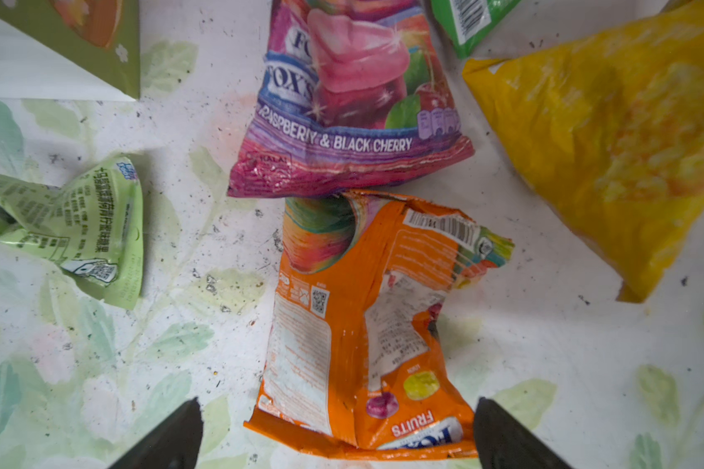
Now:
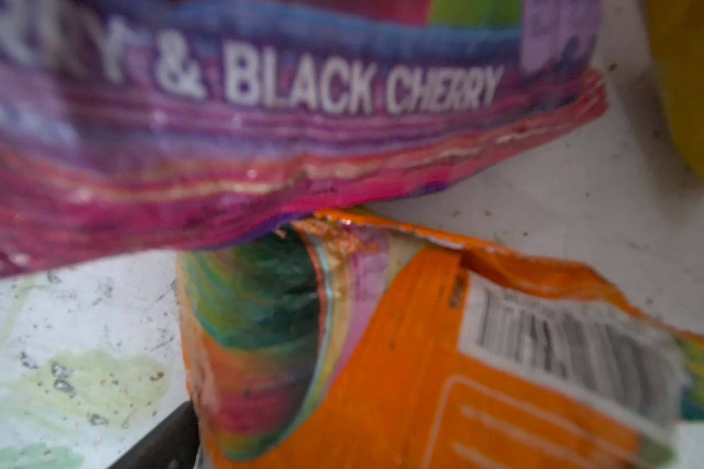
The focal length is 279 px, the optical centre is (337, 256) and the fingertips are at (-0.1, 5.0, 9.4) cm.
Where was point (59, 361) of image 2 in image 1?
[211, 274]
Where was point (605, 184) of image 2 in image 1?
[491, 188]
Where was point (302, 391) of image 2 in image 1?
[350, 240]
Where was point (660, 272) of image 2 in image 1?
[526, 234]
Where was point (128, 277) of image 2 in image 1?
[252, 230]
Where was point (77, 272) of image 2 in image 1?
[228, 227]
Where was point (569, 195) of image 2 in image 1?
[473, 192]
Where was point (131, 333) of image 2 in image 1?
[249, 260]
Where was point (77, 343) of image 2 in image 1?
[222, 264]
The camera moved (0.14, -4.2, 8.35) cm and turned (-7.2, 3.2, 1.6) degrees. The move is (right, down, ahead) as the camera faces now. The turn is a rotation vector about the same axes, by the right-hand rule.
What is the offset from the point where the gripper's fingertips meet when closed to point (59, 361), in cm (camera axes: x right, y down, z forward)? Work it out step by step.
In image 1: (211, 274)
Lens distortion: small
Corrected for the turn = (211, 274) rotated by (7.2, -3.2, -1.6) degrees = (192, 243)
Shift in x = 192 - 59 = 133 px
Pixels from centre = 192 - 337 = -145 px
Depth = (focal length * move right - pixels from centre * move ahead) / shift = (279 * 0.14 - (-145) * 8.35) / 133 = (39.06 - (-1210.75)) / 133 = 1249.81 / 133 = 9.4 cm
Right of the camera: about -9.4 cm
Down from the camera: about 3.3 cm
Offset = (right, down, depth) - fingertips = (-9.4, 3.3, 9.4) - (-0.1, 5.0, 9.4) = (-9.3, -1.7, 0.0) cm
Between the fingers? no
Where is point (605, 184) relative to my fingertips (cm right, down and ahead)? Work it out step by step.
In image 1: (491, 188)
Lens distortion: small
Corrected for the turn = (491, 188) rotated by (7.2, -3.2, -1.6) degrees = (474, 148)
Shift in x = 474 - 605 = -131 px
Pixels from centre = 474 - 337 = 137 px
Depth = (focal length * move right - pixels from centre * move ahead) / shift = (279 * 0.14 - 137 * 8.35) / (-131) = (39.06 - 1143.95) / (-131) = -1104.89 / (-131) = 8.4 cm
Right of the camera = (x - centre x) * depth / focal length = (605 - 337) * 8.4 / 279 = 8.1 cm
Down from the camera = (y - centre y) * depth / focal length = (184 - 256) * 8.4 / 279 = -2.2 cm
Offset = (right, down, depth) - fingertips = (8.1, -2.2, 8.4) - (-0.1, 5.0, 9.4) = (8.2, -7.2, -1.0) cm
Between the fingers? no
